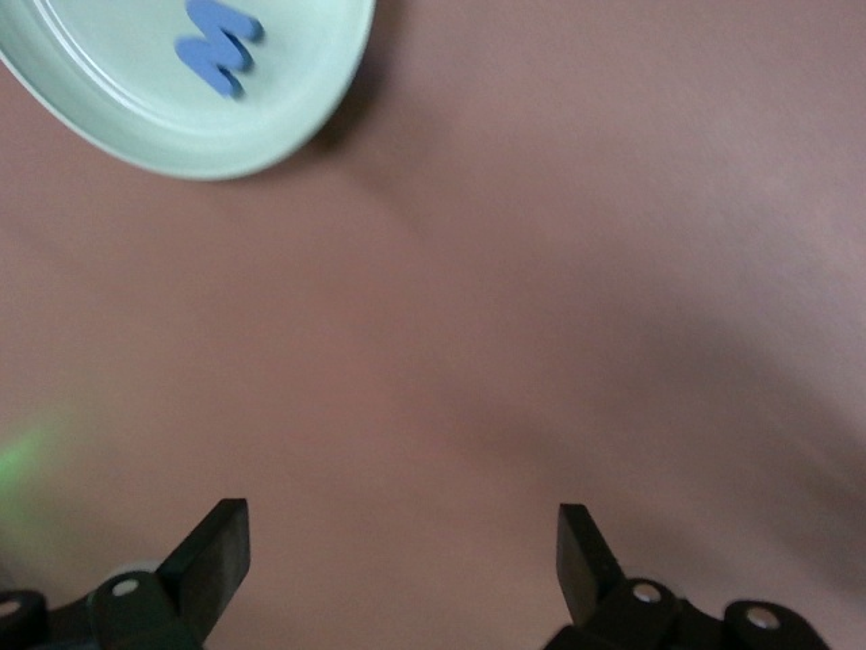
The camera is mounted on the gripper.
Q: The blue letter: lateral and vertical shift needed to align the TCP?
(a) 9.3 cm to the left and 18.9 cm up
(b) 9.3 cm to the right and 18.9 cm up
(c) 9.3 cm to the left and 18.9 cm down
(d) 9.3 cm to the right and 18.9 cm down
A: (a)
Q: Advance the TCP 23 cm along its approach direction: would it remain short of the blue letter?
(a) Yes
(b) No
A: (b)
